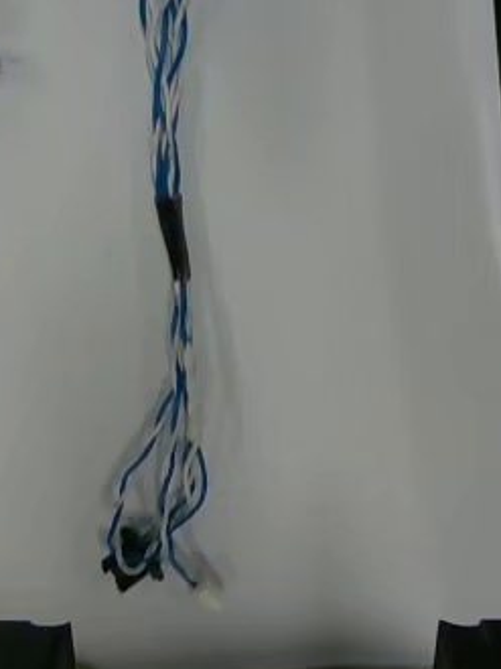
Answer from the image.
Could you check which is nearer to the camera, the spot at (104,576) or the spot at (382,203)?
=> The spot at (382,203).
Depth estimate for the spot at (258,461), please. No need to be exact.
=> 7 inches.
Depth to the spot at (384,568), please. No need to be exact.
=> 8 inches.
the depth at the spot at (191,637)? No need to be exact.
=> 8 inches.
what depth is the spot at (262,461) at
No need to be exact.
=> 7 inches.
